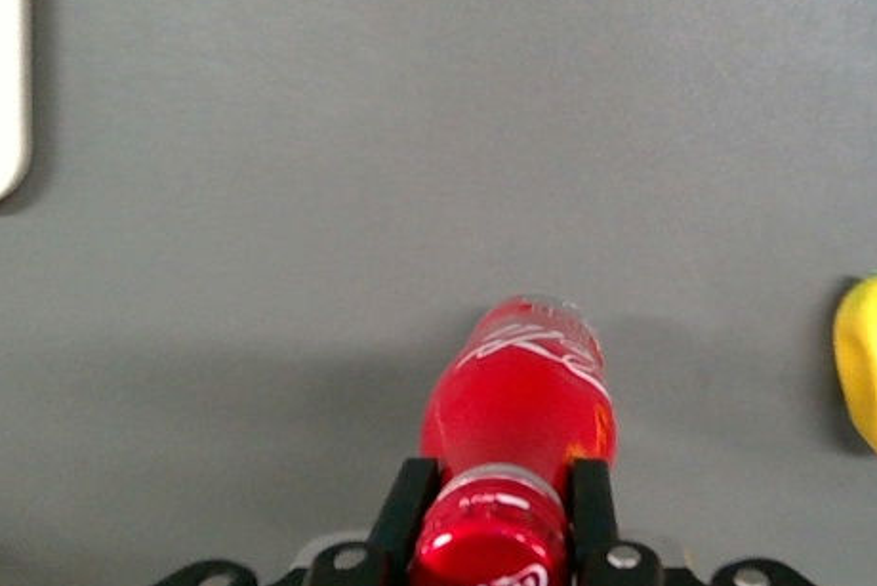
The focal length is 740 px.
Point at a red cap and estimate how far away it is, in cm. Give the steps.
Position in the image: (490, 567)
Opposite edges: (410, 568), (569, 568)
Size in the image = 569 - 410 = 159 px
Real size ~ 2.5 cm
Distance = focal length * real size / size in the image = 740 * 2.5 / 159 = 11.6 cm
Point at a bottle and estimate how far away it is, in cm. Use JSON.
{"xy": [521, 405], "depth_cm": 16.0}
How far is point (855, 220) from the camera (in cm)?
36.2
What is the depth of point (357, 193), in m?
0.372
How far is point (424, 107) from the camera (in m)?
0.366
